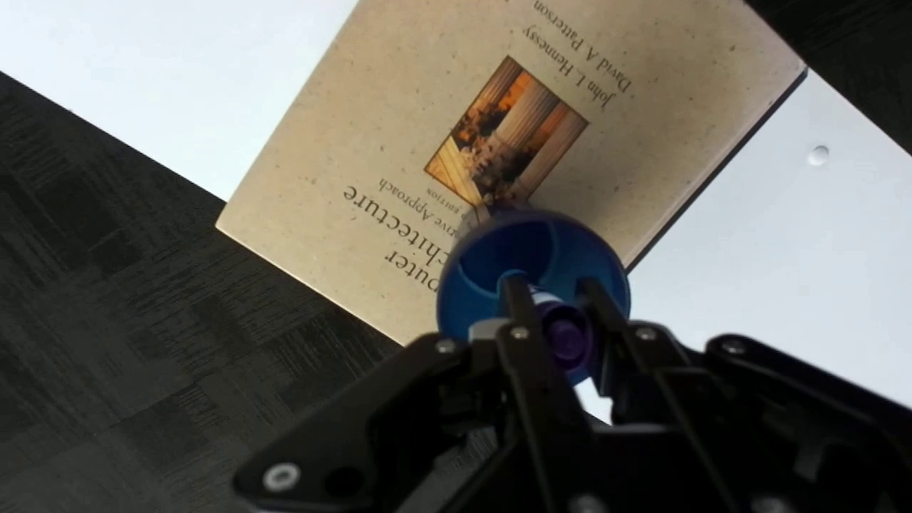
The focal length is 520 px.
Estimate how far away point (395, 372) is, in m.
0.110
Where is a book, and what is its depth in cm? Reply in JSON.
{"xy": [571, 105], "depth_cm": 25.6}
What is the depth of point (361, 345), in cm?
107.5
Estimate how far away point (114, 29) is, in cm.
32.0
